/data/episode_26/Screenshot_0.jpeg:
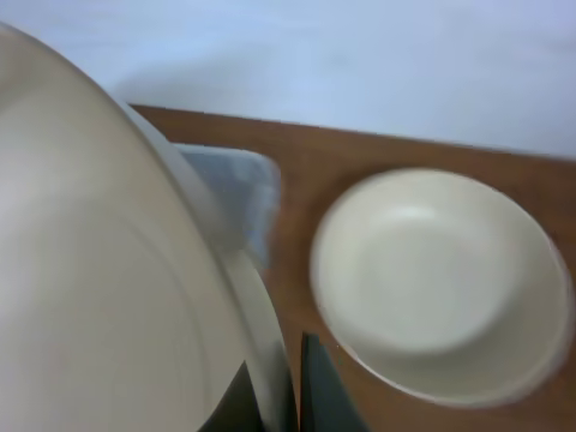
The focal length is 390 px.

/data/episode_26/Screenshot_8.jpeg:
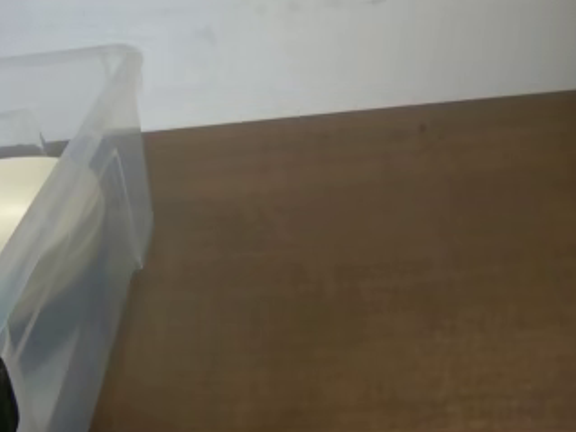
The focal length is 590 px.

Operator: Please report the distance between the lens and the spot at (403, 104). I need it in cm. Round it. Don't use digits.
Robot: Sixty-one centimetres.
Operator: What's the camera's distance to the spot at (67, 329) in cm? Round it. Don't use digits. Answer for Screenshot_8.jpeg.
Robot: Twenty-eight centimetres.
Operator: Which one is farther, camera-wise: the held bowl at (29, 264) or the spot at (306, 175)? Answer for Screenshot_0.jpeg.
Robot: The spot at (306, 175).
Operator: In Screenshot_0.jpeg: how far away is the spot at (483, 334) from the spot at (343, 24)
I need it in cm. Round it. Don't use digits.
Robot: Thirty centimetres.
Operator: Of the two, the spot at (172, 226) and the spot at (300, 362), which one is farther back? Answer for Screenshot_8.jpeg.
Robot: The spot at (172, 226).
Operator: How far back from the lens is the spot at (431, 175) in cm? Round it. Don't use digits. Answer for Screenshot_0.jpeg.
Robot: Thirty-nine centimetres.
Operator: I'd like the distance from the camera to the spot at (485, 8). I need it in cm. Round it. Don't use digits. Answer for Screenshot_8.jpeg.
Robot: Fifty-six centimetres.
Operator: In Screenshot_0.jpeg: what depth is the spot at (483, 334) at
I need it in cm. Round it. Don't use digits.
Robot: Thirty-four centimetres.
